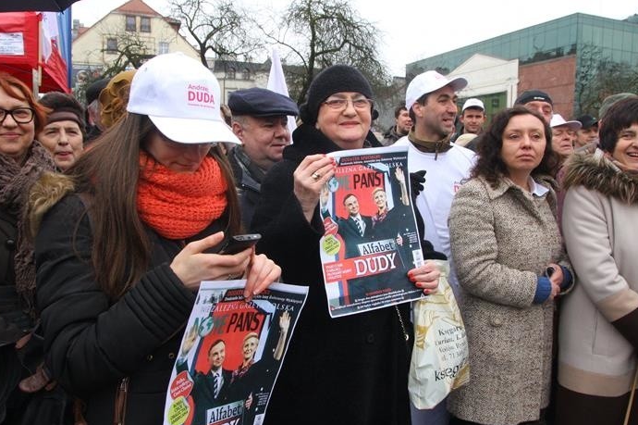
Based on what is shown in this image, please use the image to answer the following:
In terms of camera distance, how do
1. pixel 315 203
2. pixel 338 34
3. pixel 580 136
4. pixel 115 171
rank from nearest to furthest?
pixel 115 171
pixel 315 203
pixel 580 136
pixel 338 34

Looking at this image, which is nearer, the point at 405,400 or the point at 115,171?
the point at 115,171

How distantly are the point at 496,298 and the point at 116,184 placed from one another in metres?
1.93

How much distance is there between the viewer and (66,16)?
6.17 metres

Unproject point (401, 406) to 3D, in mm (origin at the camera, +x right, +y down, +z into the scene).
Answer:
(366, 860, 2310)

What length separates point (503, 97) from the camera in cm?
4594

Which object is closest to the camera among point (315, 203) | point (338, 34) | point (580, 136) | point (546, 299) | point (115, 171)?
point (115, 171)

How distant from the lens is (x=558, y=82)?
1927 inches

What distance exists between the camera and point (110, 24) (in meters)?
52.6

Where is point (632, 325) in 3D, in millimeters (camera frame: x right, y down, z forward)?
(1624, 584, 2705)

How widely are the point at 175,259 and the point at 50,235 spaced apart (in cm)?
35

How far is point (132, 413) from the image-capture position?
1.44m

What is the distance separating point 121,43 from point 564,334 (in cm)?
2615

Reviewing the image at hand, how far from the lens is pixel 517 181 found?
114 inches

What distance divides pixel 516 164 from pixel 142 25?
62804 mm

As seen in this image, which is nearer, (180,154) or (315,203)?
(180,154)

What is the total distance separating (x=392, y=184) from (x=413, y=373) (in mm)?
839

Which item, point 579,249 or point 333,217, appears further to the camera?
point 579,249

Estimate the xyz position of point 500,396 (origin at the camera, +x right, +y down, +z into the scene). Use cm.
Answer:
(92, 93, 264)

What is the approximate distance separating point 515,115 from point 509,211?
58 centimetres

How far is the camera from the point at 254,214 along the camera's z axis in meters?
2.32

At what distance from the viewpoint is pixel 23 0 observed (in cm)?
320

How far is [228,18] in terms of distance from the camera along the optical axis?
79.4 feet
